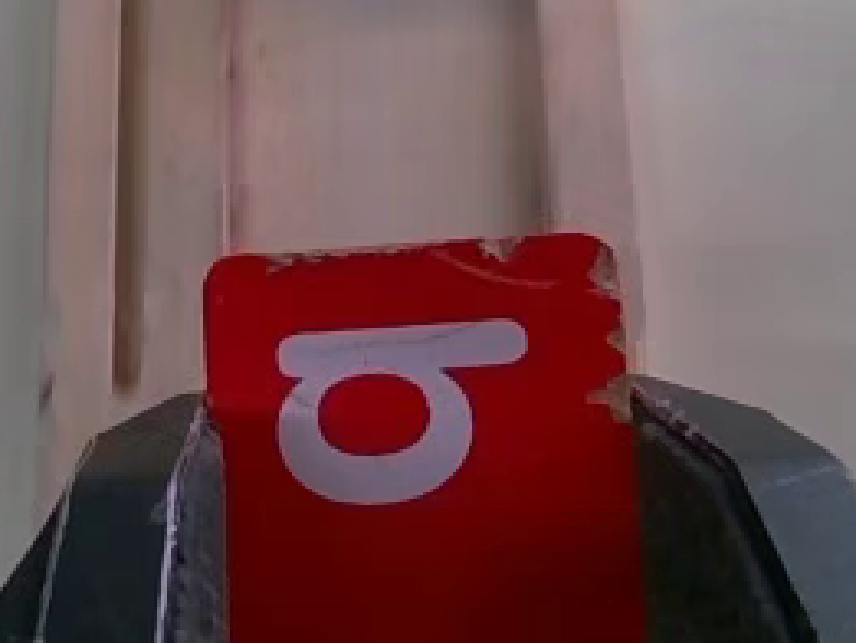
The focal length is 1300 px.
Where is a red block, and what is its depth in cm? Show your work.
Position in the image: (418, 414)
Opposite edges: (229, 471), (631, 444)
Size in pixels = √((631 − 229)² + (471 − 444)²) = 403 px
Real size ≈ 3.0 cm
Distance = focal length × real size / size in pixels = 1300 × 3.0 / 403 = 9.7 cm
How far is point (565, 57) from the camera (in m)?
0.14
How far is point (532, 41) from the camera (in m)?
0.14
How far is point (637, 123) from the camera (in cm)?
14.0
